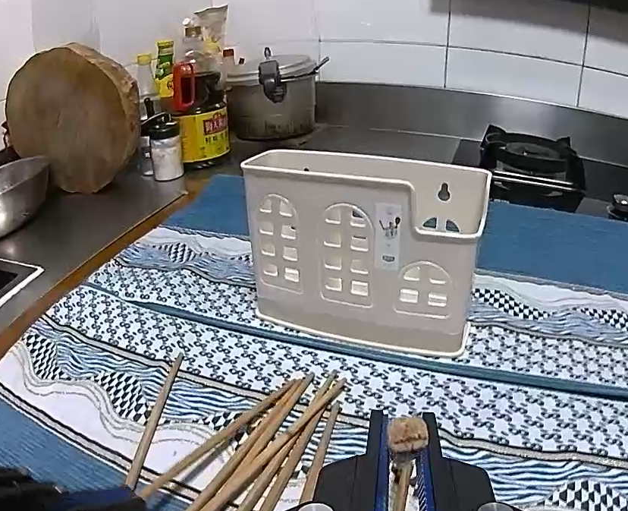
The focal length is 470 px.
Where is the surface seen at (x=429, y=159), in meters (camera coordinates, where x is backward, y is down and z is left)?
(-0.917, -0.197, -0.229)

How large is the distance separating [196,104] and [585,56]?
0.863 metres

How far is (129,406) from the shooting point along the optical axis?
1.123 ft

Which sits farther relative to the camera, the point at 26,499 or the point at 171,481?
the point at 171,481

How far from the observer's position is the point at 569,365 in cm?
33.3

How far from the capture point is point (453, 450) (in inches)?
11.22

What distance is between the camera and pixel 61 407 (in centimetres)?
34.5

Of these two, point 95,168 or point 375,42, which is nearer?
point 95,168

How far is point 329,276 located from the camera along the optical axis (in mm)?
371

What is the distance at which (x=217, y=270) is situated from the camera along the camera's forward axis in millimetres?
519

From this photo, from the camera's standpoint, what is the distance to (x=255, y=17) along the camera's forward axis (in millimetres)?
1154

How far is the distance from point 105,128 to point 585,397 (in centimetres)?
83.6

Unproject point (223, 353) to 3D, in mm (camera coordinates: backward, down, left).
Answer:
(-396, 83, 80)

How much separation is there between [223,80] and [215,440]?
2.591 feet

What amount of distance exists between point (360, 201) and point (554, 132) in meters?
0.869

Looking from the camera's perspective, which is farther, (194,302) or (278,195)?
(194,302)

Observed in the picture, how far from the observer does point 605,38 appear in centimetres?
84.5

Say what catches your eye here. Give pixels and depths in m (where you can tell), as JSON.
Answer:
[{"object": "round wooden board", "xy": [73, 117], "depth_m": 0.790}, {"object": "cloth", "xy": [550, 400], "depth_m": 0.310}, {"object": "gas stove", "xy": [626, 187]}, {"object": "holder", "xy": [364, 248], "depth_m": 0.348}, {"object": "pot", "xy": [273, 96], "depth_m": 0.876}]
